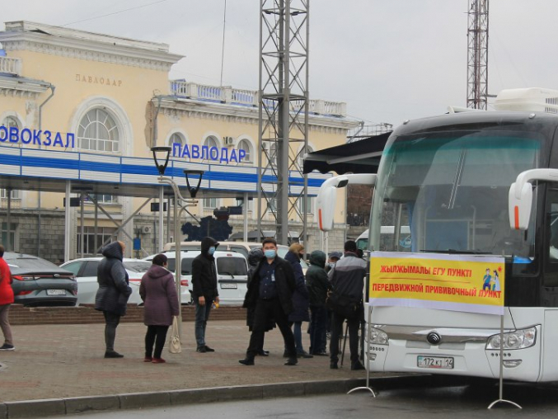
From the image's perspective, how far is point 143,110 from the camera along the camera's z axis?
220 ft

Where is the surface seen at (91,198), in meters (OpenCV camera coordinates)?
(-9.53, -0.57, 61.39)

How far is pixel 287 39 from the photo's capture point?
158ft

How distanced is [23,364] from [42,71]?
46.9 m

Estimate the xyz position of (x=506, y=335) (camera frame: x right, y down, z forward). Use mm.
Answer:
(2633, 1457, 13716)

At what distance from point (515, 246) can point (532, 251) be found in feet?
0.67

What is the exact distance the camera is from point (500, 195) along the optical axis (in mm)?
13840

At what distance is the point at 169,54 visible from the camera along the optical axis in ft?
223

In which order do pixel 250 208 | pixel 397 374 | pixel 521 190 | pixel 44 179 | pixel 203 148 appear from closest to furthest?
pixel 521 190, pixel 397 374, pixel 44 179, pixel 203 148, pixel 250 208

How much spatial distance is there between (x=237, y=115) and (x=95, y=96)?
10484 mm

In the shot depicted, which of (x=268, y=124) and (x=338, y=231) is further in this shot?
(x=338, y=231)

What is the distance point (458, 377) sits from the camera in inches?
684

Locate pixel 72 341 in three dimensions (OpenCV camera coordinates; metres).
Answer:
(-3.76, 2.39, 22.00)

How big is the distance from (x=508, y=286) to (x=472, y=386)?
3626mm

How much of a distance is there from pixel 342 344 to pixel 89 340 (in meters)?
5.42

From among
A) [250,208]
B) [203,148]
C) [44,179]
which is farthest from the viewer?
[250,208]

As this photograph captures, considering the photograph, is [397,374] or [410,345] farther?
[397,374]

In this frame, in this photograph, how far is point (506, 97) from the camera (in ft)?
52.0

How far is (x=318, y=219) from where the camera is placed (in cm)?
1492

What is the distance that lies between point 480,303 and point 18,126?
50.1 metres

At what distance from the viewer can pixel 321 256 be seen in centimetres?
1896

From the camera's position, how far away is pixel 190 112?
6959cm
